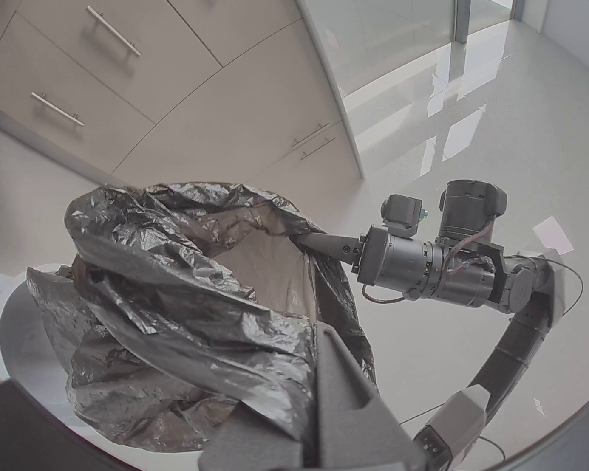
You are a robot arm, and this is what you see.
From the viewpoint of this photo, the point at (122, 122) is 41.9 cm away.
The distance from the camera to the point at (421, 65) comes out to 105.3 cm.
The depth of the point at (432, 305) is 77.7 cm.
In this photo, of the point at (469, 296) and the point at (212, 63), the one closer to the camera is the point at (469, 296).
